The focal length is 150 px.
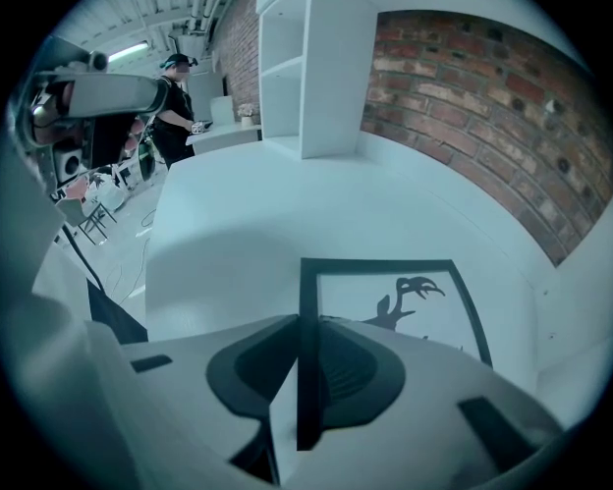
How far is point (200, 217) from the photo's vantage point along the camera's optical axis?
7.95 inches

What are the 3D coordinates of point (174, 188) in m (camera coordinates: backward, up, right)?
(-0.265, 0.131, -0.310)

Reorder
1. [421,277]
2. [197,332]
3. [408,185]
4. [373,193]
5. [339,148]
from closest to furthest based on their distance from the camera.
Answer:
[197,332] → [421,277] → [373,193] → [408,185] → [339,148]

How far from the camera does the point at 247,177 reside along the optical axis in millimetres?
291

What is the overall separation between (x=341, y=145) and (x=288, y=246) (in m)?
0.419

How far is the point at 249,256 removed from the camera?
0.163 meters

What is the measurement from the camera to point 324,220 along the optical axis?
0.210 meters

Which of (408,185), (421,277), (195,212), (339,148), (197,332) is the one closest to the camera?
(197,332)

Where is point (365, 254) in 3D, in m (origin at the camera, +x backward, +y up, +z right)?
(-0.174, -0.012, 0.073)

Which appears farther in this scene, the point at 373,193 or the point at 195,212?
the point at 373,193

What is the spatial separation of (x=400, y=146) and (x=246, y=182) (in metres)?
0.421

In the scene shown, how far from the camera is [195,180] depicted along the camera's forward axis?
0.286 m

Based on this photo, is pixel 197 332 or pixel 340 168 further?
pixel 340 168

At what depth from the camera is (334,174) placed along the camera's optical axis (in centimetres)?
31.7

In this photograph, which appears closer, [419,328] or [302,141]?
[419,328]

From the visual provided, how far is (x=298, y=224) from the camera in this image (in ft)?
0.663

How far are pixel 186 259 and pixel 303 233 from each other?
0.498 ft

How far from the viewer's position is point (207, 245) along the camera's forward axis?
16.8 cm

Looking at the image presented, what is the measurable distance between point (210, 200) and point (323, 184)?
0.216 m

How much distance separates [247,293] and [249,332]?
0.067m

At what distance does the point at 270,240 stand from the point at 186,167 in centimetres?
42.8

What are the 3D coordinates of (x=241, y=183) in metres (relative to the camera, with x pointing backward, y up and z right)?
(-0.273, 0.125, -0.133)

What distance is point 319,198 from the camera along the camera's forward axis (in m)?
0.247
